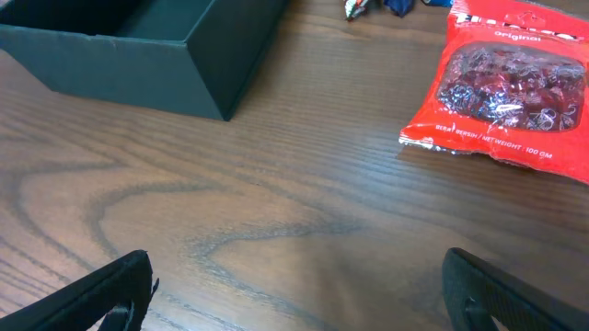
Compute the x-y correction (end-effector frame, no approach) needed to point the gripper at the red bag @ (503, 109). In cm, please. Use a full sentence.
The horizontal and vertical correction to target the red bag is 12.9 cm to the right and 2.6 cm up.
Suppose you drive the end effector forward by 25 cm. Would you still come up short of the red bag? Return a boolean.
False
